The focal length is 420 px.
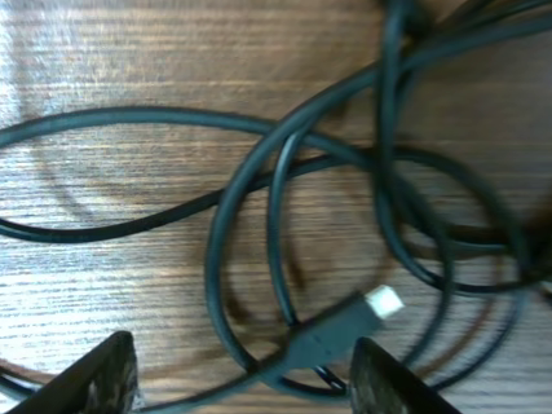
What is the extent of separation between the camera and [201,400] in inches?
5.03

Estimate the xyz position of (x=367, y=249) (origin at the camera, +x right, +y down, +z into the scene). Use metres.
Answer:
(0.026, 0.012, 0.121)

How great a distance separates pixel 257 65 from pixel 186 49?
1.7 centimetres

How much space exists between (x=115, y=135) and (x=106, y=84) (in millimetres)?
12

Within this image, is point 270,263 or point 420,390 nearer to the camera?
point 420,390

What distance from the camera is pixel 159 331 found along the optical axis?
0.121 metres

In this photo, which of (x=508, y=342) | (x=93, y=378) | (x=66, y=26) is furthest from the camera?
(x=508, y=342)

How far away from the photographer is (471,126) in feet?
0.373

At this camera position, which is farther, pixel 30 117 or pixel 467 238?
pixel 467 238

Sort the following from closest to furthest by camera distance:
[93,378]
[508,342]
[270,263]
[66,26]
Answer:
[93,378]
[66,26]
[270,263]
[508,342]

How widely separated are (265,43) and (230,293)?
67 mm

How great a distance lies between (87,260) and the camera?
112 mm

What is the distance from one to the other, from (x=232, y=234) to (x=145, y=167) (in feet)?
0.095

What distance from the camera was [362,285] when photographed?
12.4cm

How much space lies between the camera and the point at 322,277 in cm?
12.2

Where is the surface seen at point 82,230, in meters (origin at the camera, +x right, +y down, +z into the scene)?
(-0.052, 0.006, 0.109)

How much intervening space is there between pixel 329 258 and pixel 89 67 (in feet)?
0.261

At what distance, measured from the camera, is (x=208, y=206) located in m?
0.111

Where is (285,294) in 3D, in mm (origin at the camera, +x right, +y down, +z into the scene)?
(2, 25, 118)

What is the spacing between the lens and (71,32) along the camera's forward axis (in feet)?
0.312

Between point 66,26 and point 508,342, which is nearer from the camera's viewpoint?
point 66,26

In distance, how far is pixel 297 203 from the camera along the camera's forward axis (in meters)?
0.114

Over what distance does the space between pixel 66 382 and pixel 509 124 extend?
0.391 ft
